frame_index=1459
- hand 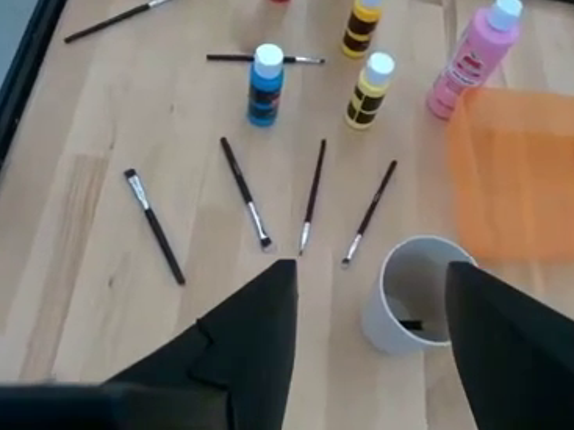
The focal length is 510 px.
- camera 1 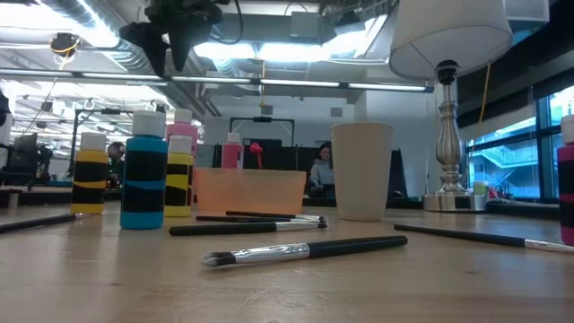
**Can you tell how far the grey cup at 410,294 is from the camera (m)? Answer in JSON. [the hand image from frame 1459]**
{"estimate_m": 0.475}

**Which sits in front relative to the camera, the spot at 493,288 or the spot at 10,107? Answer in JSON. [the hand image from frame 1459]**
{"estimate": "spot at 493,288"}

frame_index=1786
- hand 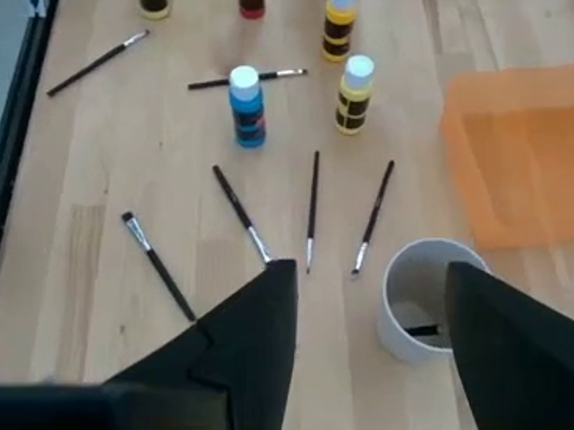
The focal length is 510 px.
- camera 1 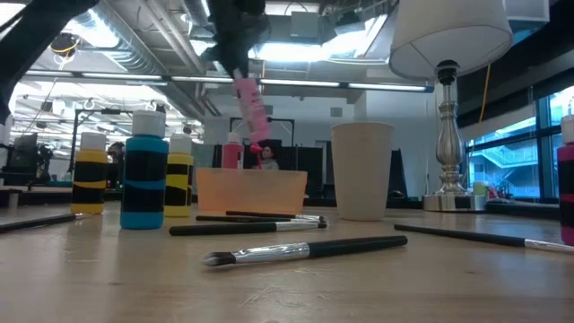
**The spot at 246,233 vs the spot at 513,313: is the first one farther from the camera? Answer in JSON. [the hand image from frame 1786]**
{"estimate": true}

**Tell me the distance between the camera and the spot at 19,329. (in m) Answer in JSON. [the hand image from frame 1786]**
{"estimate_m": 0.483}

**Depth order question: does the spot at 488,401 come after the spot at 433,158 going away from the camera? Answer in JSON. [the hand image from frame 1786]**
{"estimate": false}

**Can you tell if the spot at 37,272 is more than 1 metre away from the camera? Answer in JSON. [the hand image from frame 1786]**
{"estimate": false}

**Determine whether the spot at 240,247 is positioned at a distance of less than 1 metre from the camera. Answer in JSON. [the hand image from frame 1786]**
{"estimate": true}

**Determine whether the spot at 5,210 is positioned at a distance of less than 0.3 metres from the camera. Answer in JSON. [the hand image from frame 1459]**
{"estimate": false}

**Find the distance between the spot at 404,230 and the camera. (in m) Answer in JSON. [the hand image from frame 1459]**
{"estimate_m": 0.537}

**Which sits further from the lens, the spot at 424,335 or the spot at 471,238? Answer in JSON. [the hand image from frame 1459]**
{"estimate": "spot at 471,238"}

